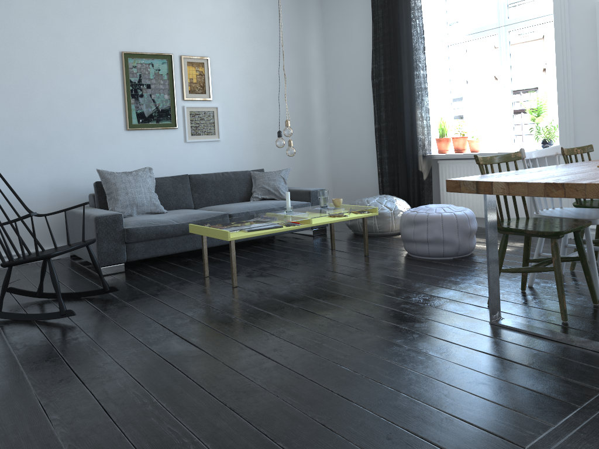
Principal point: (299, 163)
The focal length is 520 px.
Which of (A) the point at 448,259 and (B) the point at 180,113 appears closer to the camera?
(A) the point at 448,259

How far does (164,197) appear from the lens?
16.8 feet

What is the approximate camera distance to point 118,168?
208 inches

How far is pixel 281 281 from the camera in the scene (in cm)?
358

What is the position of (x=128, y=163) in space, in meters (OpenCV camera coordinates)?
(-1.78, 0.00, 5.35)

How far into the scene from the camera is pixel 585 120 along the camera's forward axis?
14.2ft

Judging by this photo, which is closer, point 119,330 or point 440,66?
point 119,330

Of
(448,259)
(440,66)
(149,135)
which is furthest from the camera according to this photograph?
(440,66)

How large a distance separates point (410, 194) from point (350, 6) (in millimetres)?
2549

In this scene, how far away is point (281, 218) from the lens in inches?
374

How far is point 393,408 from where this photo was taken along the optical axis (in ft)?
5.82

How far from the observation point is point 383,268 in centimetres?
379

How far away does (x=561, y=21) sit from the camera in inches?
174

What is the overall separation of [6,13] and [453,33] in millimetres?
4592

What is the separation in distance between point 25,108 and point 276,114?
2823 millimetres

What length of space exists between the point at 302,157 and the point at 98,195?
273 centimetres

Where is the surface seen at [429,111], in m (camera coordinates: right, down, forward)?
(1.39, -0.55, 5.52)

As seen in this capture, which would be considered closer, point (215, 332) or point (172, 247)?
point (215, 332)

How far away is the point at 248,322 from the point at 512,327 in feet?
4.34

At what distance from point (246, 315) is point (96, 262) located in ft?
3.94

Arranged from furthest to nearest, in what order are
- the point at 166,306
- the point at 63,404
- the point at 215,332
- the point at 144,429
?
the point at 166,306
the point at 215,332
the point at 63,404
the point at 144,429

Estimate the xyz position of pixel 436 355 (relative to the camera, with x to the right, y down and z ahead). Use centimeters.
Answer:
(59, 82, 220)

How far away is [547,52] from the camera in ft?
16.5
